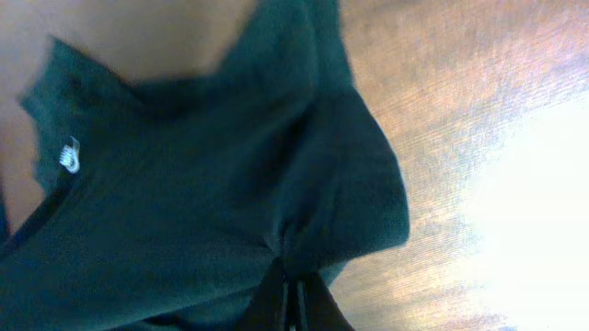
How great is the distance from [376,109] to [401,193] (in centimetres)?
8.0

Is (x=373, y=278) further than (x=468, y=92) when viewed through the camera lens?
Yes

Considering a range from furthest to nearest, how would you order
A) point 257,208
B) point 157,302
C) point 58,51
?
point 58,51
point 157,302
point 257,208

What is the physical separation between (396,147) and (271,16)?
0.17 meters

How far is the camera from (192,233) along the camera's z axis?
34.7 cm

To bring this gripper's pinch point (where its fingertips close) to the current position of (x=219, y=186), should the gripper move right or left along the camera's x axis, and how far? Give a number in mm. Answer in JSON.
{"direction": "left", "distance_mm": 80}

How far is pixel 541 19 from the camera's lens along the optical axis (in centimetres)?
22.2

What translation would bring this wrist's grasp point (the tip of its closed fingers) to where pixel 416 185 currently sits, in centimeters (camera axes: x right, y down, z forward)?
(11.2, -1.6, 17.3)

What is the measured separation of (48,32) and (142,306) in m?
0.39

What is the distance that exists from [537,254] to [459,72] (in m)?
0.16

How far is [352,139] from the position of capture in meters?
0.28

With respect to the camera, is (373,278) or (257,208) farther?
(257,208)

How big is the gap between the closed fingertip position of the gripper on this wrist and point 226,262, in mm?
260

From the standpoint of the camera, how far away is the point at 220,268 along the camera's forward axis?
33.6cm

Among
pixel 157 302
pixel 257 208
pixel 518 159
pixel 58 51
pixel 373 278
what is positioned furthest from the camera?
pixel 58 51

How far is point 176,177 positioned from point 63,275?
0.755ft

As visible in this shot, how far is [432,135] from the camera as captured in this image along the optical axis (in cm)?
25.8

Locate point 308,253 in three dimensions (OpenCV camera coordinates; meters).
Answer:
(0.017, 0.089, 0.301)

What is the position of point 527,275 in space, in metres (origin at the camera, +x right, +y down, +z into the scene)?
(0.197, 0.092, 0.246)

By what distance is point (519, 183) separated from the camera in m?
0.24

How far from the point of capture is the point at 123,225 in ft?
1.25

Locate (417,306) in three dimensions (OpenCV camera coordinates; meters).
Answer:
(0.119, 0.135, 0.281)

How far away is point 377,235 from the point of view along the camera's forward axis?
283mm

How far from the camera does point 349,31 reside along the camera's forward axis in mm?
271

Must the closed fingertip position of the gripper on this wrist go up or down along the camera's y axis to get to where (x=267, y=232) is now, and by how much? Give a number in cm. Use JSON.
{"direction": "down", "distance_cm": 3.7}

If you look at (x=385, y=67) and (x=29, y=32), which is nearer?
(x=385, y=67)

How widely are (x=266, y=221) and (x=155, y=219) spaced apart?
0.15 metres
